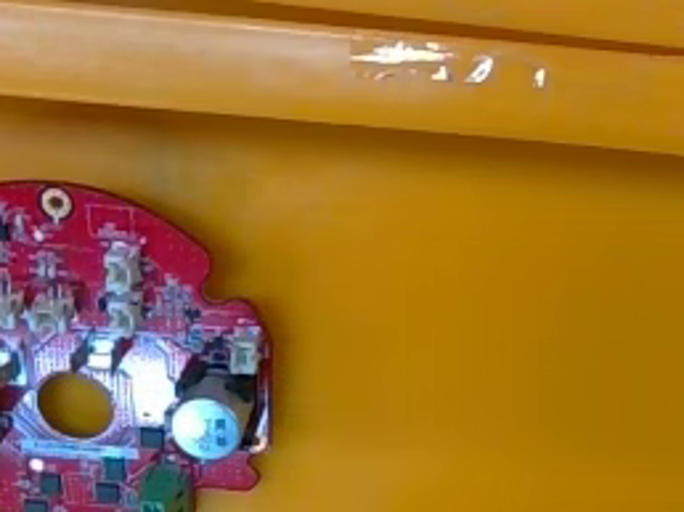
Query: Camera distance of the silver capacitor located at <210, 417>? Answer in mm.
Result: Depth: 226mm.
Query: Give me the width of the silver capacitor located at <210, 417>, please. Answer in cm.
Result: Approximately 1.8cm.
